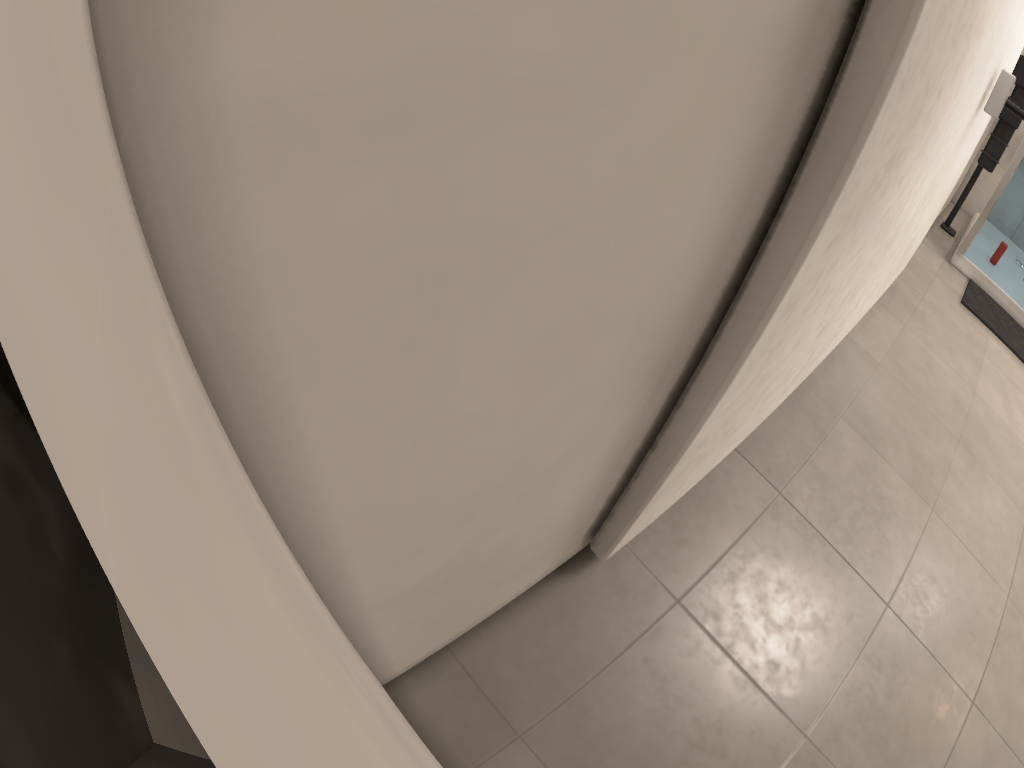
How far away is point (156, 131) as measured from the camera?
120 millimetres

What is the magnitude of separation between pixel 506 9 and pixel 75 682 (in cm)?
29.5

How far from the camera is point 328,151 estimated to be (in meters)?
0.166

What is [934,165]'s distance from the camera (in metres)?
0.791

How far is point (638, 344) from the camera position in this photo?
48.4 centimetres

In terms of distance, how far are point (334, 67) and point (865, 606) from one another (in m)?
1.494

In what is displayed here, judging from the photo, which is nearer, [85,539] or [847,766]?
[85,539]

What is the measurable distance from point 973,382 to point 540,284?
251.9cm

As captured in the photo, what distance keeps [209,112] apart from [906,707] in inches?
62.20

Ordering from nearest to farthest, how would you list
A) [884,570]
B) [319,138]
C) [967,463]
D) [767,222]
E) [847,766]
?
[319,138], [767,222], [847,766], [884,570], [967,463]

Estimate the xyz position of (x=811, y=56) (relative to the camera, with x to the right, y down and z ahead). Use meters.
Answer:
(0.241, -0.263, 0.322)

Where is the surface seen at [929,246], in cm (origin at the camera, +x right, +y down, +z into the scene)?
(270.0, -88.9, 260.9)

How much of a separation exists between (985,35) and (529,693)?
143.2 cm

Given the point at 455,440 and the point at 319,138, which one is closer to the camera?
the point at 319,138

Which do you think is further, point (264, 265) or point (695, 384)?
point (695, 384)

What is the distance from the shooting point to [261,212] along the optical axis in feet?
0.542

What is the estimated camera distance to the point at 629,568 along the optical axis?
43.12 inches

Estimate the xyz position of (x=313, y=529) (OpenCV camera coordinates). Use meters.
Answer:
(-0.134, 0.098, 0.333)

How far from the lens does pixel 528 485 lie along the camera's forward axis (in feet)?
1.828

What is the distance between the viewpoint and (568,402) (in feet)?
1.535

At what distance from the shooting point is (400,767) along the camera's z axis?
0.074 meters

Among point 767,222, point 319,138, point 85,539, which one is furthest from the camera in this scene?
point 767,222

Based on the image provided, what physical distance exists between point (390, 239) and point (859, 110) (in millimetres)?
412
